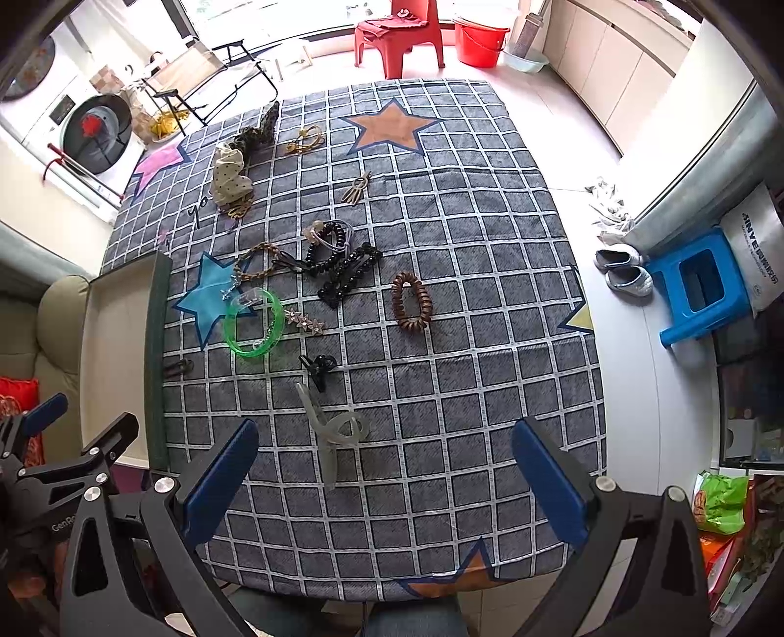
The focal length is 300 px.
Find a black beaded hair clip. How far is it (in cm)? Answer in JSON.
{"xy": [349, 270], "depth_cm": 32.0}
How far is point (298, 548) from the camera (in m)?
0.260
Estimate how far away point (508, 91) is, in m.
1.118
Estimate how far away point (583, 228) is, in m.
0.908
